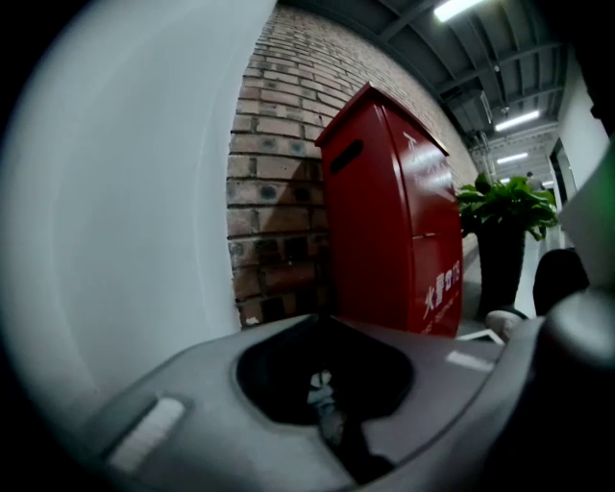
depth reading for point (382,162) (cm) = 18
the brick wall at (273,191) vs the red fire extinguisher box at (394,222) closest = red fire extinguisher box
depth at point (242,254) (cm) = 27
